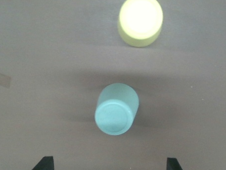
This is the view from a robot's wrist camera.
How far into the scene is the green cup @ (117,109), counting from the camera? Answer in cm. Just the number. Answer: 27.6
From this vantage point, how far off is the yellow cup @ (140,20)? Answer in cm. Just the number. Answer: 24.9
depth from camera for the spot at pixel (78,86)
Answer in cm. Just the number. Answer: 36.2
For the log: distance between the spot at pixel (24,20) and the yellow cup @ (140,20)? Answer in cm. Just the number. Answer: 21.8
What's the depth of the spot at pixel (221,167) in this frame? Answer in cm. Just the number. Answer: 36.2
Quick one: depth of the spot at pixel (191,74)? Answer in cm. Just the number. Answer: 33.6
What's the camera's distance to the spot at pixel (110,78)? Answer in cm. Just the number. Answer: 35.3
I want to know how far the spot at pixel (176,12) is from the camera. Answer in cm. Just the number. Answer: 32.0
